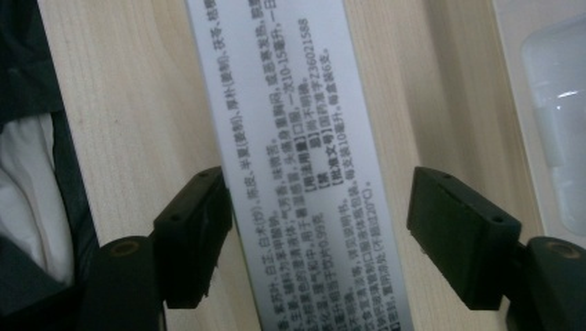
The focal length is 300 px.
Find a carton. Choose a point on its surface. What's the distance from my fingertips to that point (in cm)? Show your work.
Where the fingertips would meet: at (316, 182), depth ≈ 11.2 cm
Carton: at (290, 171), depth ≈ 5.0 cm
Forward = object depth − fingertip depth = 5.0 − 11.2 = -6.2 cm
Right of the fingertips ≈ -0.9 cm
Down from the fingertips ≈ -0.5 cm
Total distance = √(forward² + right² + down²) = √((-6.2)² + (-0.9)² + (-0.5)²) = 6.3 cm
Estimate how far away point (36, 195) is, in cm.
21.3
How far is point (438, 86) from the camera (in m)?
0.152
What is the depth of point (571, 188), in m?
0.098
